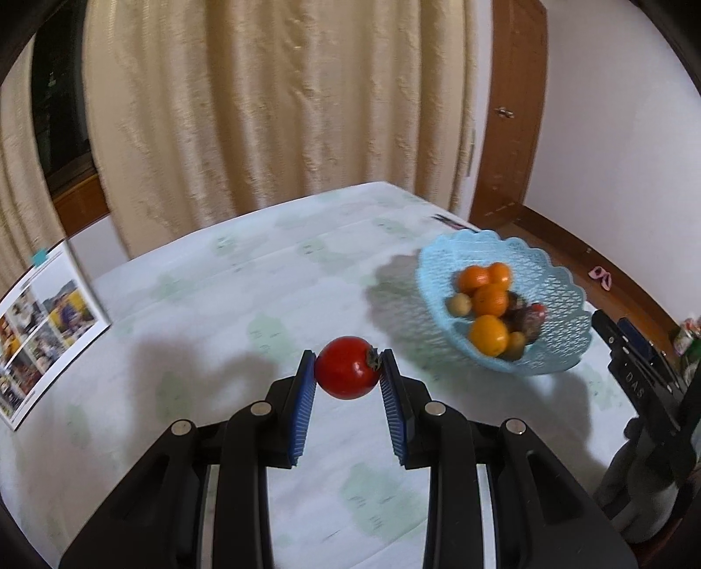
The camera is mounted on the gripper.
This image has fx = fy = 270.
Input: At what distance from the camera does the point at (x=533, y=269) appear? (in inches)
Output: 11.8in.
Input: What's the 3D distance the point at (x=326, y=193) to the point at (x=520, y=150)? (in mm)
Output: 1885mm.
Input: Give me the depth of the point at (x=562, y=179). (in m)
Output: 1.608m.
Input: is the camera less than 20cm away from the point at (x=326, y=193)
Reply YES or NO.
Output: NO.
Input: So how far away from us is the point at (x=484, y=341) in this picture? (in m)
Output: 0.227m.
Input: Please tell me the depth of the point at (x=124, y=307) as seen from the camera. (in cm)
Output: 29.7cm.
